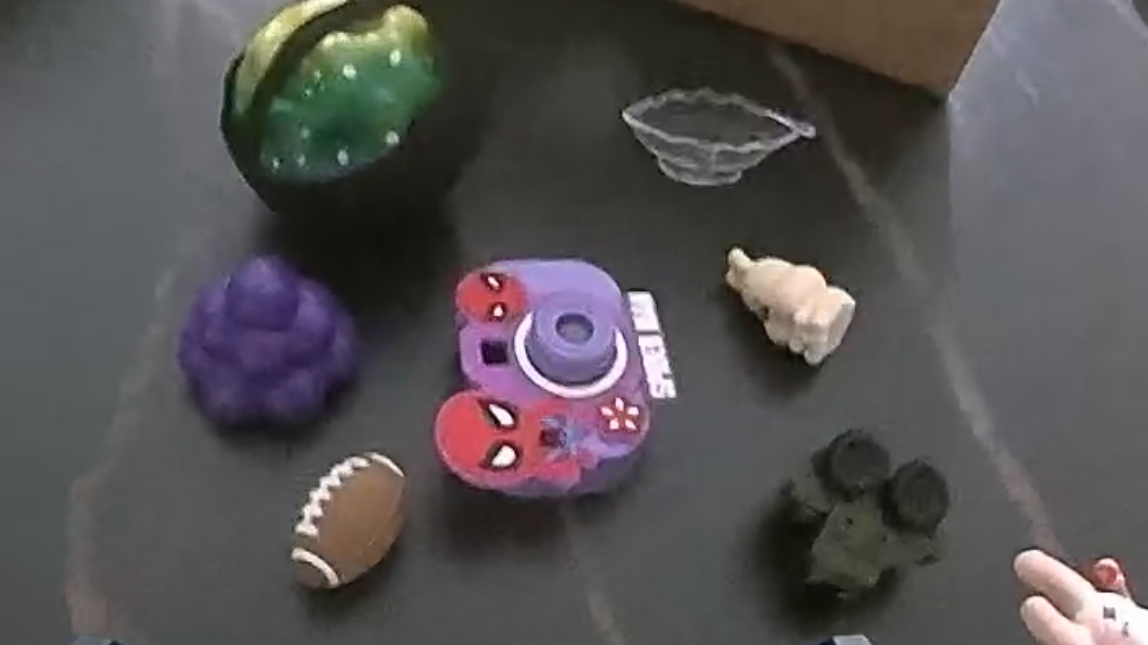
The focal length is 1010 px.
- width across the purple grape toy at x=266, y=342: 1.5 in
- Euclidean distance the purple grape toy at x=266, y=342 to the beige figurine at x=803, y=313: 5.1 in
